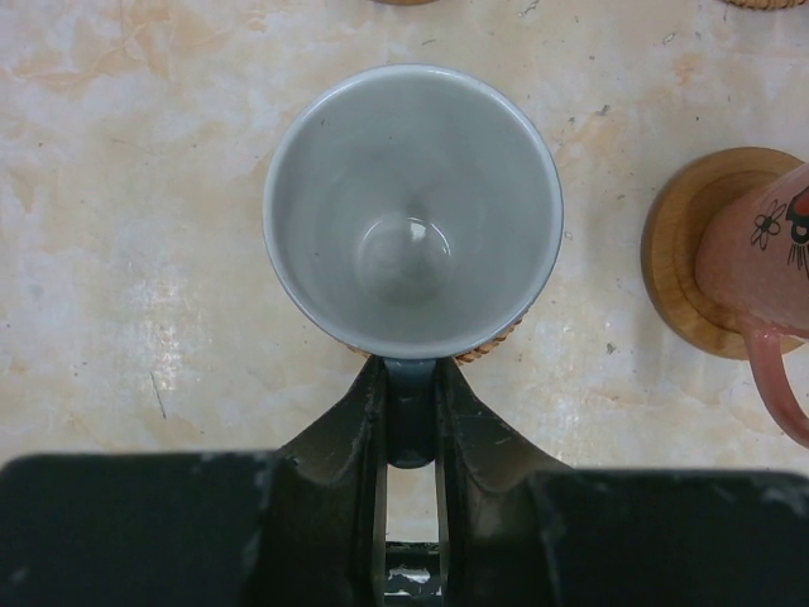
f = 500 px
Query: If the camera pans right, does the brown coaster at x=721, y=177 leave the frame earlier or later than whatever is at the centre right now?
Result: Later.
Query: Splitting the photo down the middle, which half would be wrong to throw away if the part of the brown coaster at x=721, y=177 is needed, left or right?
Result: Right.
